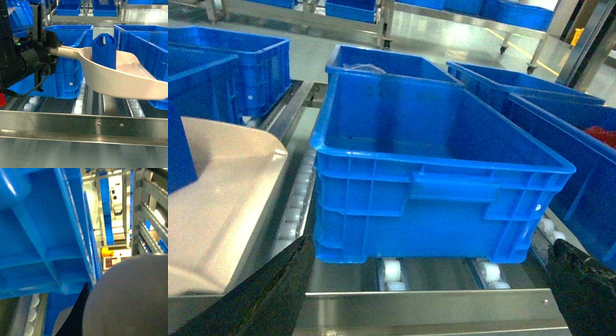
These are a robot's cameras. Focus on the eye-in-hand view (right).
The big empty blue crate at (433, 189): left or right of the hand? right
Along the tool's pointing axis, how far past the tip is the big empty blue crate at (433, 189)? 0.190m
